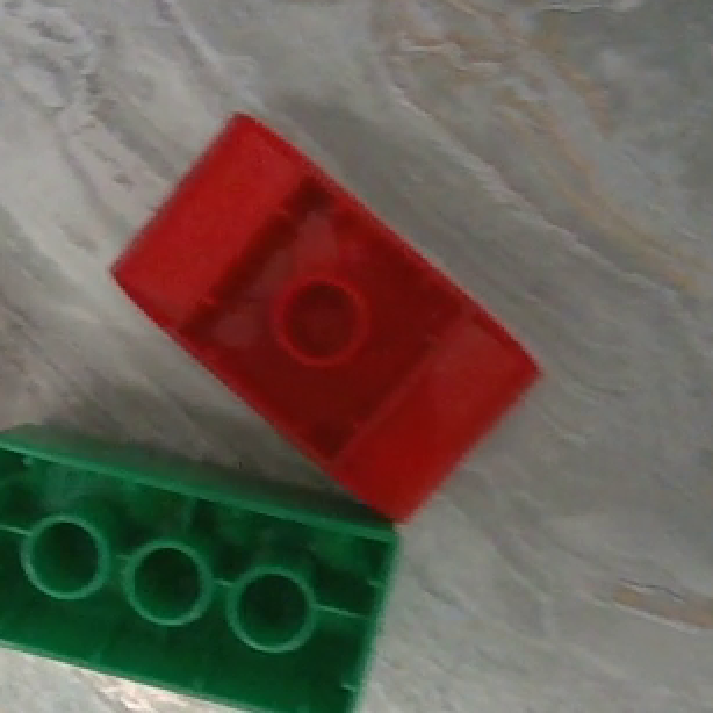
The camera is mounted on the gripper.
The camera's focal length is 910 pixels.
In image pixels, stepping by dx = x of the red lego near (261, 265) minus x of the green brick near (138, 563) moves you which way, left or right? Answer: right
Pushing the green brick near (138, 563) from its right side in the image, would it travel toward the edge or the middle of the photo? Answer: the edge
